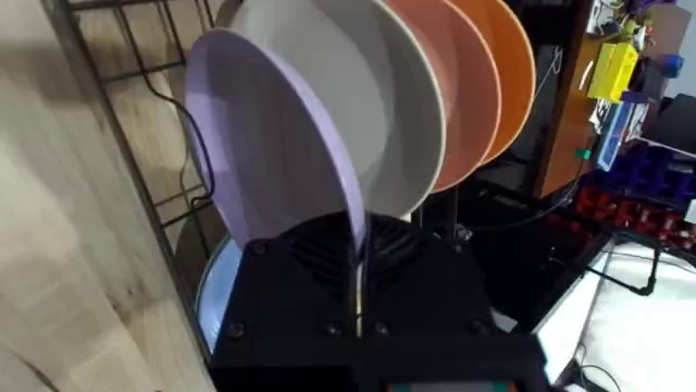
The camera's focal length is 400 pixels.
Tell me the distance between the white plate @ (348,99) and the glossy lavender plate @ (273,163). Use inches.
about 3.0 inches
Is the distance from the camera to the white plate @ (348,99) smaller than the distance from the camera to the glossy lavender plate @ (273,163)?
no
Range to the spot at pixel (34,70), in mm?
about 232 millimetres
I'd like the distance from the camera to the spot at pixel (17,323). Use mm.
about 268 millimetres
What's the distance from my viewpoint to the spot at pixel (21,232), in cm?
about 25.3 centimetres
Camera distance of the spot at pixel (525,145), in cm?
about 260.3 centimetres
